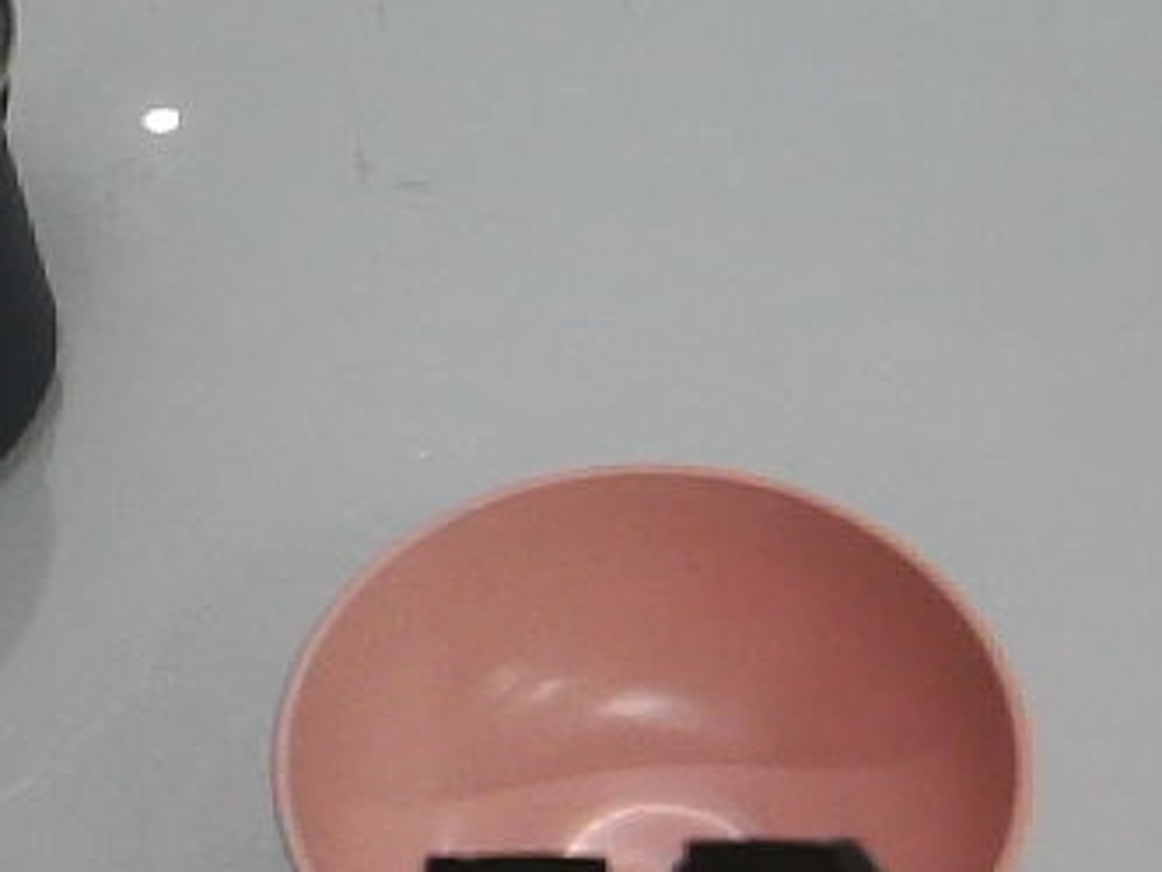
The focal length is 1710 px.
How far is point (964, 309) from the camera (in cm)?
49.8
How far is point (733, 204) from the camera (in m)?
0.537
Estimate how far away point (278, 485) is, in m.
0.452
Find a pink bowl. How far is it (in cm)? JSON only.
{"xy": [621, 663], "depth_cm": 39.5}
